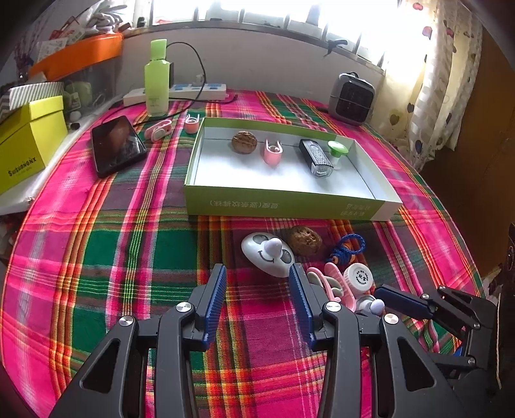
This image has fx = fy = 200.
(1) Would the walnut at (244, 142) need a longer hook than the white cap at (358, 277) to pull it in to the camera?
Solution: yes
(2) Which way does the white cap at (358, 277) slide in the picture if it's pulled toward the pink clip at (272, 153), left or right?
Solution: left
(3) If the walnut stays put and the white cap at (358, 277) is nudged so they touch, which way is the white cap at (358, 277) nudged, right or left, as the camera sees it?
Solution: left
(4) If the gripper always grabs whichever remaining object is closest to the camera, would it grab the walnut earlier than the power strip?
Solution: yes
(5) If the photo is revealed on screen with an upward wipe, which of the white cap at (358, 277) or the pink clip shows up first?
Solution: the white cap
